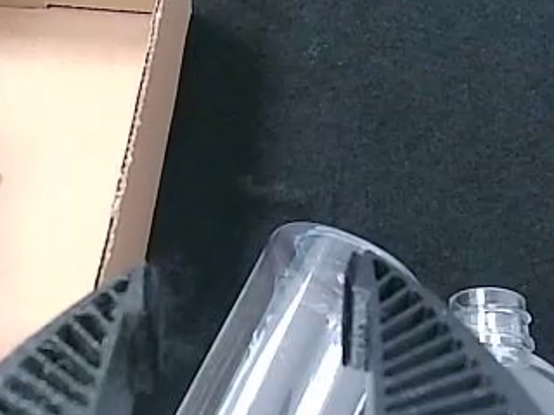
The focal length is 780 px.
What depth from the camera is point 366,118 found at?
0.810ft

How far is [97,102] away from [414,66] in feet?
0.336

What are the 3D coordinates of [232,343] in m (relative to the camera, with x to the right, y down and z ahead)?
(-0.011, 0.034, 0.199)

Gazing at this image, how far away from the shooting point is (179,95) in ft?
0.822

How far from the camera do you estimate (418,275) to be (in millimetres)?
222

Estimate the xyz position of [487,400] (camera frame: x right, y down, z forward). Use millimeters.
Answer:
(26, 24, 102)

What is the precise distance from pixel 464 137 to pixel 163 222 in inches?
3.75

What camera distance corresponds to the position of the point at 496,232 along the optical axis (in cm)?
22.9

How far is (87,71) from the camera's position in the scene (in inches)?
9.76

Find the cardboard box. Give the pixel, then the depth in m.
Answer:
[148,116], 0.198 m

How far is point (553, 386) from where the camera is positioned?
187 millimetres

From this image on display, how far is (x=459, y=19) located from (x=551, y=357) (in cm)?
11.5

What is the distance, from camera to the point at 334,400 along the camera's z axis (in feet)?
0.612

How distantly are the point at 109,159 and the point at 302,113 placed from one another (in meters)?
0.062

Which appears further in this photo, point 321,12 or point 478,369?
point 321,12

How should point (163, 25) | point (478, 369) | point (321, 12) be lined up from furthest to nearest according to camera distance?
point (321, 12), point (163, 25), point (478, 369)

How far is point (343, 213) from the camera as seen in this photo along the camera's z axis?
0.231 meters

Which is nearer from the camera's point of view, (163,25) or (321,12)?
(163,25)
